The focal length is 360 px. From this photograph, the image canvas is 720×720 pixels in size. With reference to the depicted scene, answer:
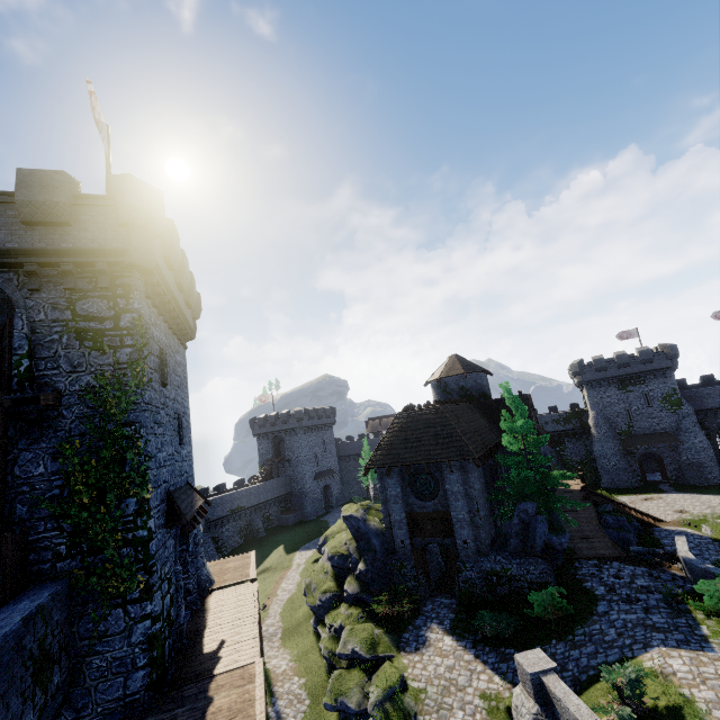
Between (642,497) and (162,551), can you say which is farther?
(642,497)

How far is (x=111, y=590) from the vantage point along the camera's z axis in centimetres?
1080

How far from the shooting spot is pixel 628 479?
1813 inches

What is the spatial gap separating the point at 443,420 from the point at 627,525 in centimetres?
1497

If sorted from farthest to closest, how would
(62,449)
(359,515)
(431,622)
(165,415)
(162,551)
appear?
(359,515) > (431,622) > (165,415) > (162,551) > (62,449)

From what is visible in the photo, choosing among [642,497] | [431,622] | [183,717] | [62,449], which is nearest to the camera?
[183,717]

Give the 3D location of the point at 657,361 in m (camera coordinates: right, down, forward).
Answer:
(38.10, 0.22, 46.09)

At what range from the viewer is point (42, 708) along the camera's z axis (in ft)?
28.1

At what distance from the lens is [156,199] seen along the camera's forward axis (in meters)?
13.5

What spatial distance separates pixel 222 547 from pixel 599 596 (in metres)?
43.3

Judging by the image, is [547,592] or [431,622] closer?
[547,592]

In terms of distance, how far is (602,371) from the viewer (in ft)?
160

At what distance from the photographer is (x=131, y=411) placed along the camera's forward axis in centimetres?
1209

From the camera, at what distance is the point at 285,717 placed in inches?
672

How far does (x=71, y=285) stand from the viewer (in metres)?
12.2

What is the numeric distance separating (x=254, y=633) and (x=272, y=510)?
43672 millimetres

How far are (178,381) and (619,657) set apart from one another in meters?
21.4

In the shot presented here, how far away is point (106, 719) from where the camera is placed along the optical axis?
10180 millimetres

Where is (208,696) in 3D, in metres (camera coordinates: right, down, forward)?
(-4.41, 9.83, 10.50)

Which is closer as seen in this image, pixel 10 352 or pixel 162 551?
pixel 10 352

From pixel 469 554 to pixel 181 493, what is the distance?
50.0 ft

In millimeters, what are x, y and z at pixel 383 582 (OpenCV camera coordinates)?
(1358, 13086, 21203)

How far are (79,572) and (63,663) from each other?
217cm
